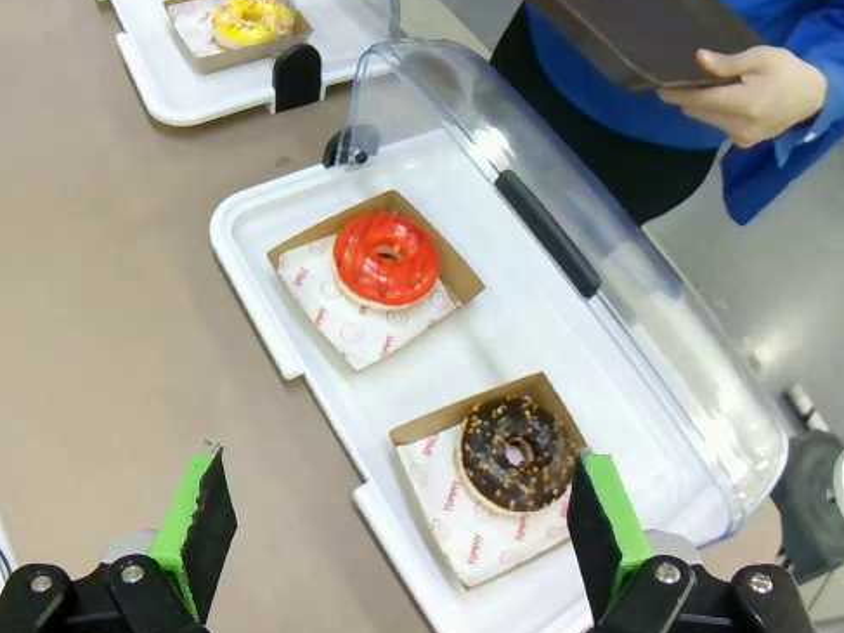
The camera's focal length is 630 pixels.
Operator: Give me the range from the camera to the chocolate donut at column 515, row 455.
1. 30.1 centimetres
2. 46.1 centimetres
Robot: 2
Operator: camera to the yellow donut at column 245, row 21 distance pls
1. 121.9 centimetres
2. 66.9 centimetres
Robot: 2
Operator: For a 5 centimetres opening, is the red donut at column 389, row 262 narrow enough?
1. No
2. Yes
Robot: 1
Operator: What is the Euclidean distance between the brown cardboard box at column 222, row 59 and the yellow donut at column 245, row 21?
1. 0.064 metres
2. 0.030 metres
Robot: 1
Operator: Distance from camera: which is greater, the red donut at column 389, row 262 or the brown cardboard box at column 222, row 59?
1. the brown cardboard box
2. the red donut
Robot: 1
